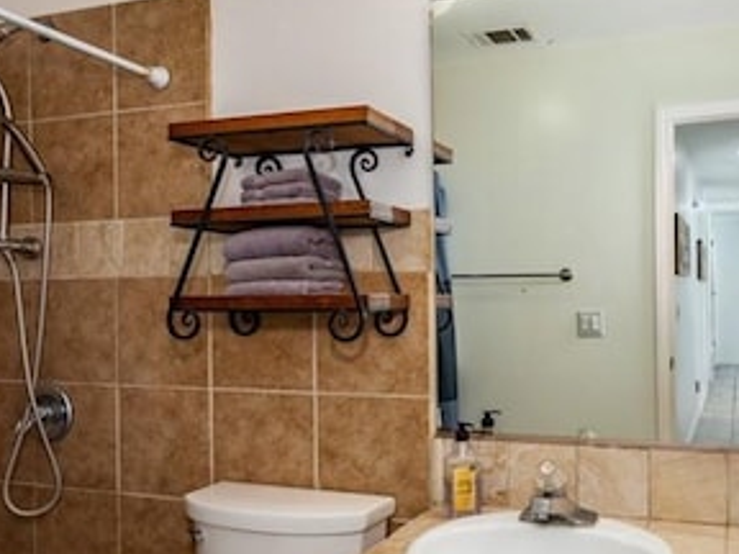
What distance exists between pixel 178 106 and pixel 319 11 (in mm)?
444

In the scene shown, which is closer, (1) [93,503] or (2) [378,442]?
(2) [378,442]

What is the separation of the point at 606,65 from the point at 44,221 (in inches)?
60.9

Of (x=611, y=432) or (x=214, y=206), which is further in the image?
(x=214, y=206)

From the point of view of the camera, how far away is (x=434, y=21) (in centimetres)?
162

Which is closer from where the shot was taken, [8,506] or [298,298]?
[298,298]

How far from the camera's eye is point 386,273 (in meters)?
1.65

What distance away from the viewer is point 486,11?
5.13 ft

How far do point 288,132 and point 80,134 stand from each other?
722 millimetres

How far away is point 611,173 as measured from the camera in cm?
146

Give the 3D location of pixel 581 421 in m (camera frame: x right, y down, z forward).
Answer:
(0.46, 0.32, 1.44)

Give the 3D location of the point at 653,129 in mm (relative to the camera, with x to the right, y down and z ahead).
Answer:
(605, -316, 1414)

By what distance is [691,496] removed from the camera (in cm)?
127

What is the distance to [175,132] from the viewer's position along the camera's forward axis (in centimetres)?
177

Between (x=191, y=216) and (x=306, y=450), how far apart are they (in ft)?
1.99

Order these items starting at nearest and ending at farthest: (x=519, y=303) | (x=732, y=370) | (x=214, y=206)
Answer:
(x=732, y=370) < (x=519, y=303) < (x=214, y=206)

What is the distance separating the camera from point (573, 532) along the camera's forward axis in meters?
1.26

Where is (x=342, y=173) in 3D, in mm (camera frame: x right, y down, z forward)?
(-43, -238, 1726)

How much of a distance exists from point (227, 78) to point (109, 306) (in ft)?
2.22

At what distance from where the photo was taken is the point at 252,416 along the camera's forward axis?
5.96 feet

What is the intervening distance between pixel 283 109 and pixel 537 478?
3.48ft

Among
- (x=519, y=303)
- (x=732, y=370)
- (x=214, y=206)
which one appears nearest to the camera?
(x=732, y=370)

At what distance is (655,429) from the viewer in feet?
4.43
